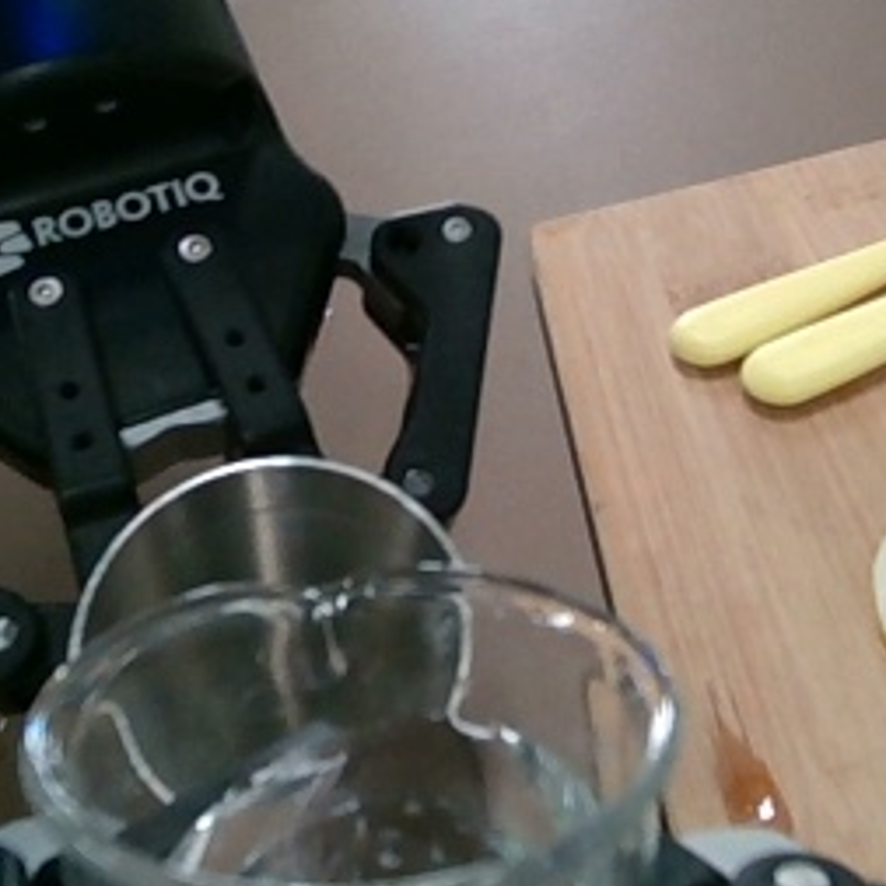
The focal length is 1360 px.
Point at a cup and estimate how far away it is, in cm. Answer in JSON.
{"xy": [418, 789], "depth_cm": 13.4}
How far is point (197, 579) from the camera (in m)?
0.187
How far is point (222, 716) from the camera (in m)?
0.139
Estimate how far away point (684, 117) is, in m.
0.494
